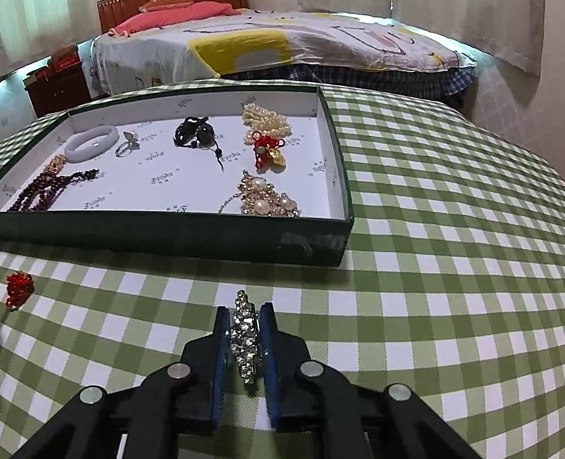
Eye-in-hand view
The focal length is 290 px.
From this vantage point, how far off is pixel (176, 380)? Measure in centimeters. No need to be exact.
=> The depth is 7 cm.
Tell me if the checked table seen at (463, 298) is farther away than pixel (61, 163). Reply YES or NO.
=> NO.
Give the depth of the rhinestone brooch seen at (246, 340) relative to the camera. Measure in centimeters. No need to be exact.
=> It's about 11 cm away.
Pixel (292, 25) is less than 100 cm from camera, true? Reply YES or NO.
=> YES.
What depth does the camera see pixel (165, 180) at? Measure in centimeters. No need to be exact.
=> I'd estimate 21 cm.
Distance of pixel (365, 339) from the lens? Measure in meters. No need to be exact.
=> About 0.13 m.
